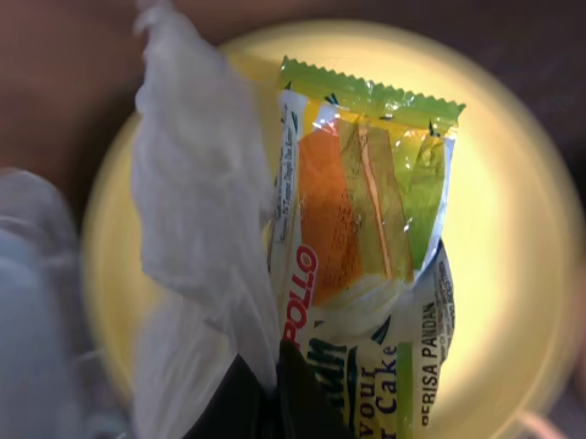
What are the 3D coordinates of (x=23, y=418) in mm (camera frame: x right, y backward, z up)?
(-115, -159, -85)

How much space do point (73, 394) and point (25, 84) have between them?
6.49 inches

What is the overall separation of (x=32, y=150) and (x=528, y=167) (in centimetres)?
23.4

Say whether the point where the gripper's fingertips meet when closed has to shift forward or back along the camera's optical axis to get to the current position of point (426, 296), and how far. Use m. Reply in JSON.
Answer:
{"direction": "forward", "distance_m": 0.057}

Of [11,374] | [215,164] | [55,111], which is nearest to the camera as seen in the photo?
[215,164]

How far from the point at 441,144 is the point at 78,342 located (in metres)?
0.18

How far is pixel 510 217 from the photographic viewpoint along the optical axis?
0.17 m

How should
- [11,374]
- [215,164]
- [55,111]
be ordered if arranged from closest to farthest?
[215,164], [11,374], [55,111]

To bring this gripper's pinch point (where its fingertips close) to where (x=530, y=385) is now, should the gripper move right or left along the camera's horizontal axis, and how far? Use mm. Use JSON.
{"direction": "right", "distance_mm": 95}

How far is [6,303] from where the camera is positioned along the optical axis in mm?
173

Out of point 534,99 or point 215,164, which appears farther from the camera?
point 534,99

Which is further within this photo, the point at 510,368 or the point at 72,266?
the point at 72,266

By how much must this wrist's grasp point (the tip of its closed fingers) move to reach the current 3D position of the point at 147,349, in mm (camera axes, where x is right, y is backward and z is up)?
(-51, -60, -18)

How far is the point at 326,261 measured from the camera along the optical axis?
0.15 meters

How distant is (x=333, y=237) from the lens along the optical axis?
14.9 cm

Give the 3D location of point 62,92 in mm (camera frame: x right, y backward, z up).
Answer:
(-125, -205, 69)

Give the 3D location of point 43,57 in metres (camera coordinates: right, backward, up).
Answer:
(-0.140, -0.211, 0.091)

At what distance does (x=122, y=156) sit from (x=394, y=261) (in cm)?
12.9

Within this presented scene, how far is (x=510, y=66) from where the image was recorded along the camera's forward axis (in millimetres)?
210

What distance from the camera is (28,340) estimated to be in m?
0.17

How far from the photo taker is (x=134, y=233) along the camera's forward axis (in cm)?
17.2

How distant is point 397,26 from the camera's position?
0.699 feet

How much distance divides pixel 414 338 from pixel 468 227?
0.06 metres

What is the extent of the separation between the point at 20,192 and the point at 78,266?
1.93 inches

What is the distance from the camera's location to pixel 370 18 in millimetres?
212

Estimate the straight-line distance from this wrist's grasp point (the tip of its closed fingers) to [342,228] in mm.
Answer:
68

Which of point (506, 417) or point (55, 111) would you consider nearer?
point (506, 417)
